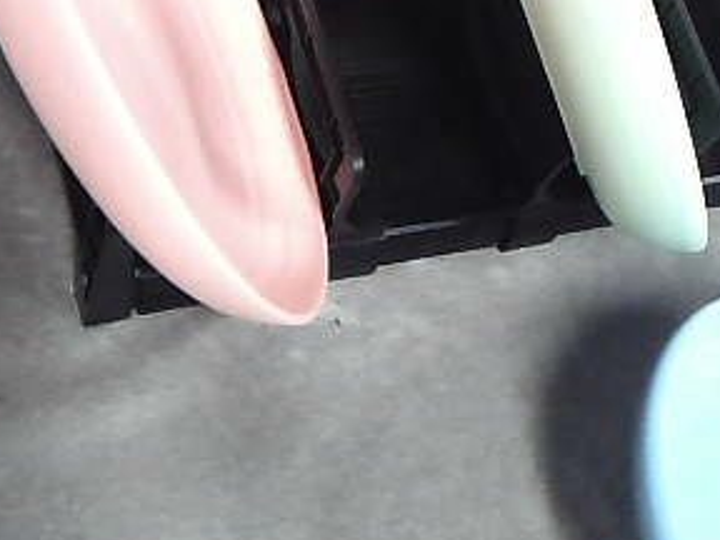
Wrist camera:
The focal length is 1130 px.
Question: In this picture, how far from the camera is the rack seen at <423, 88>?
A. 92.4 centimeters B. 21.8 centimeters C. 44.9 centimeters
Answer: C

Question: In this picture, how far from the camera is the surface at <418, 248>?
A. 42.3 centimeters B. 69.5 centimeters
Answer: A

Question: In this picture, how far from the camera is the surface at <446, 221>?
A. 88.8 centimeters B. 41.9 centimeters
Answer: B

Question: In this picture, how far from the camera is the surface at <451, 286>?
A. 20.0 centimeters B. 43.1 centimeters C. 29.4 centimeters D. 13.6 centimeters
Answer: B

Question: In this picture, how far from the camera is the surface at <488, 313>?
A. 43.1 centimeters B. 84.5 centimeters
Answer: A

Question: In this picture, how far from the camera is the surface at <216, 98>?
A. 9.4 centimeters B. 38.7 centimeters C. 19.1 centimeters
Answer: B

